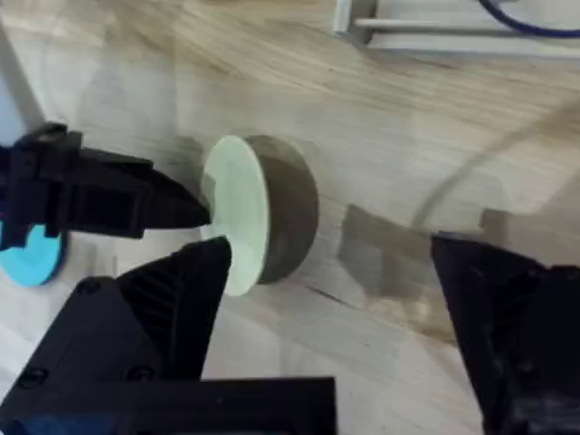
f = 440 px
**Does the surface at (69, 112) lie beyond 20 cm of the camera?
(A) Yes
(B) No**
(A)

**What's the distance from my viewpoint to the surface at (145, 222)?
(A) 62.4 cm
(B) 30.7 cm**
(B)

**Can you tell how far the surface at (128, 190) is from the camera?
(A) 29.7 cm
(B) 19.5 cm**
(A)

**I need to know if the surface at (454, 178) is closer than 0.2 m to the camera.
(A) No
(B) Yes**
(A)

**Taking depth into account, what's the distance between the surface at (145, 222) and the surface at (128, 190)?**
2.5 cm

